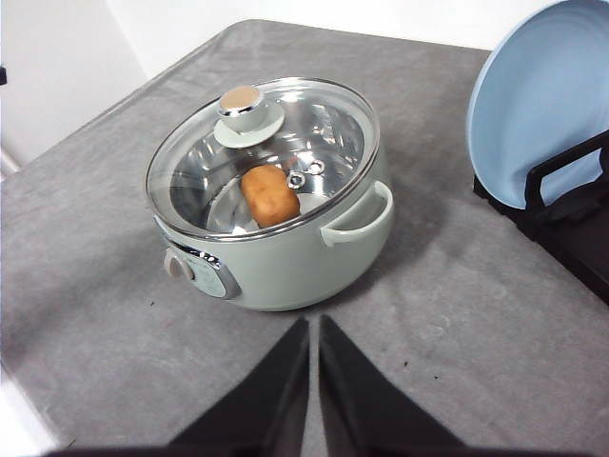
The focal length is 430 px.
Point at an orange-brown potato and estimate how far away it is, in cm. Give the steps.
Location: (273, 202)
Edges: (248, 203), (287, 186)
Size in pixels = √((287 − 248)² + (203 − 186)²) = 43 px
Real size ≈ 4.6 cm
Distance from the camera = focal length × real size ÷ size in pixels = 430 × 4.6 ÷ 43 = 46.0 cm
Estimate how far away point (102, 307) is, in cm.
52.2
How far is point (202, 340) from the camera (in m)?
0.46
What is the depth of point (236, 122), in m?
0.39
